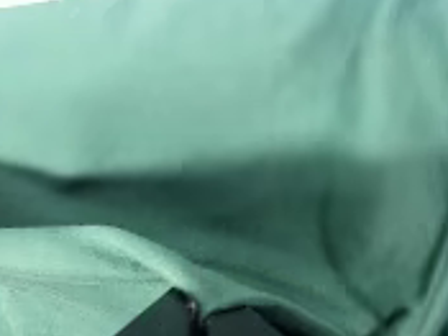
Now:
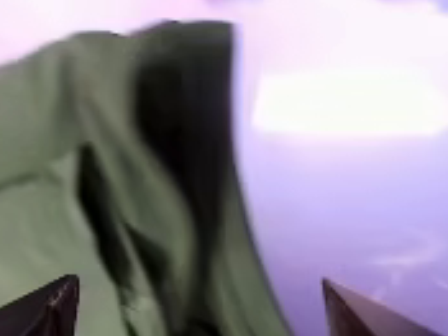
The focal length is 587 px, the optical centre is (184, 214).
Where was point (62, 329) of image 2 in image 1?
on the gripper
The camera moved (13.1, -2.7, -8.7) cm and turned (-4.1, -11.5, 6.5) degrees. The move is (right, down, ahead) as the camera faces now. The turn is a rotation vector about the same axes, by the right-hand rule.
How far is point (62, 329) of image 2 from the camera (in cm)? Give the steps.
Match in image 1: it moves with the camera, so can't triangulate
Estimated depth: about 18.2 cm
